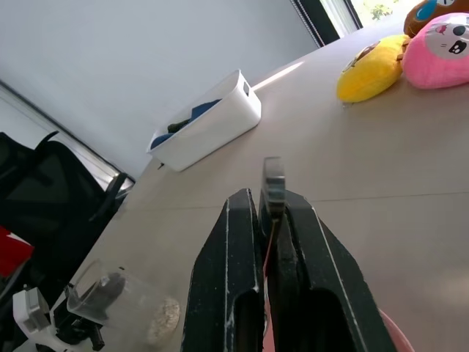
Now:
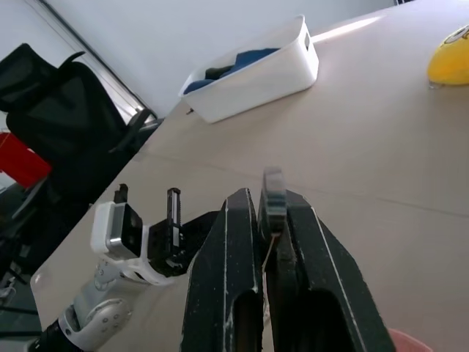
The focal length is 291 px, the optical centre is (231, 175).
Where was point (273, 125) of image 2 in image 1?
[232, 161]
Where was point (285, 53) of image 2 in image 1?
[229, 100]
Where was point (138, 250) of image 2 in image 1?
moved
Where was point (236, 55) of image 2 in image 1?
[191, 109]
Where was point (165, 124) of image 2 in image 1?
[140, 181]
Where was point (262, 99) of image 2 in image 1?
[219, 141]
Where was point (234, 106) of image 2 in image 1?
[197, 152]
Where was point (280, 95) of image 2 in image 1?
[233, 135]
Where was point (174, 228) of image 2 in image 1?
moved
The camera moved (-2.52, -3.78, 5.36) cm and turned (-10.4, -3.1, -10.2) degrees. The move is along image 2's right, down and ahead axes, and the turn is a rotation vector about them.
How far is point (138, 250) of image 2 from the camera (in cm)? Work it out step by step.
In image 1: it moved, so can't triangulate
Depth ≈ 24.7 cm
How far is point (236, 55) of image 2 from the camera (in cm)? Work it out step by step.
In image 1: (191, 109)
Lens distortion: small
Corrected for the turn = (191, 109) rotated by (10.4, 3.1, 10.2) degrees = (223, 46)
Shift in x = 223 − 236 = -13 px
Pixels from centre = 223 − 231 = -8 px
Depth = (focal length × move right − pixels from centre × move ahead) ÷ shift = (291 × (-2.52) − (-8) × 5.36) ÷ (-13) = (-733.32 − (-42.88)) ÷ (-13) = -690.44 ÷ (-13) = 53.1 cm
